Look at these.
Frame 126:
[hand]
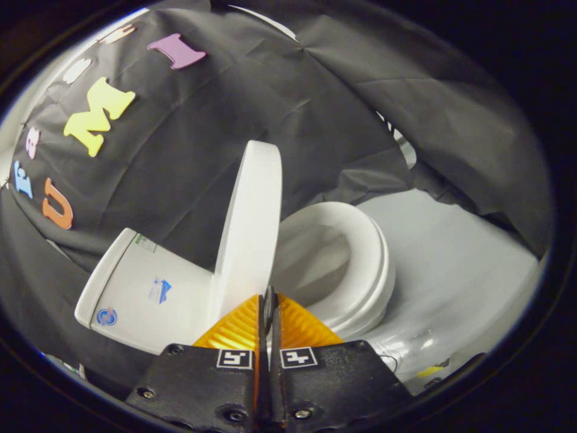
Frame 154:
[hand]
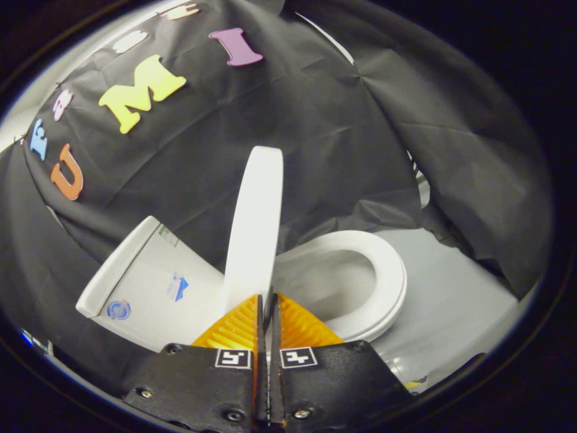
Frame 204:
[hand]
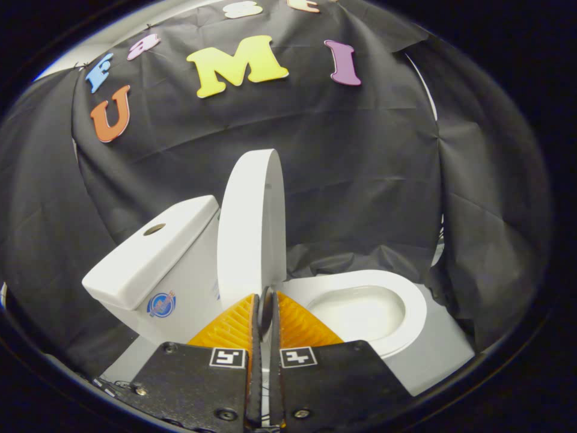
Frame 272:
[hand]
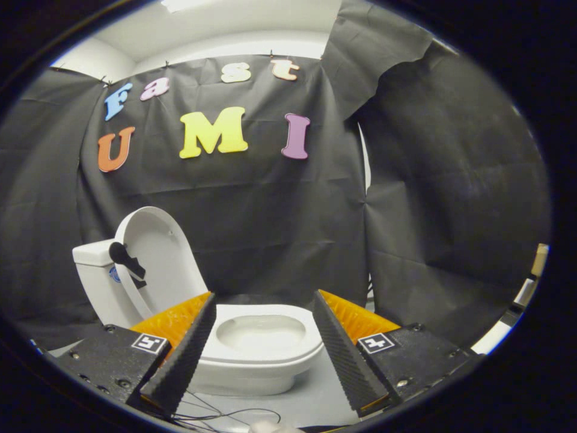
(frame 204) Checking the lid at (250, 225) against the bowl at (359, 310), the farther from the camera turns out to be the bowl.
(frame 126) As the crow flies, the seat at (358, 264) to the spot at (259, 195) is 23.0 centimetres.
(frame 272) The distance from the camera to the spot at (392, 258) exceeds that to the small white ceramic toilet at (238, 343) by 26.2 centimetres.
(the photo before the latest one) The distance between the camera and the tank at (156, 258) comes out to 20.1 centimetres.
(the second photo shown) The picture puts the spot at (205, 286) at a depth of 47.3 centimetres.
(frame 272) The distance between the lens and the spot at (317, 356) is 38.3 centimetres.
